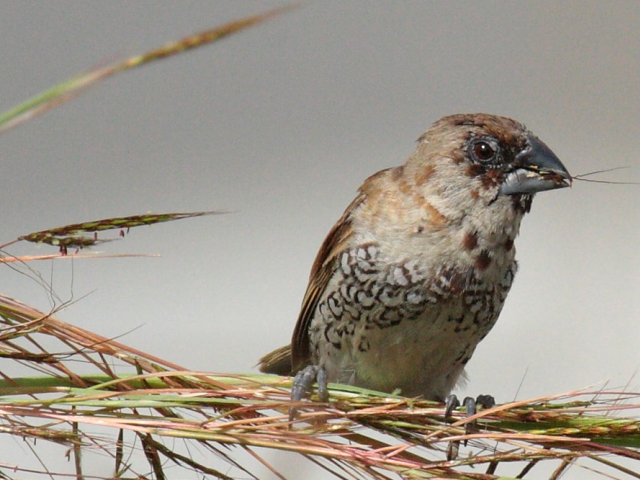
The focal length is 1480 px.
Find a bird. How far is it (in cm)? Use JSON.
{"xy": [420, 262], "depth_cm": 29.5}
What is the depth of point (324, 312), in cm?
31.6
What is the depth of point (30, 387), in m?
0.198
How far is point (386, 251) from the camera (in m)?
0.301
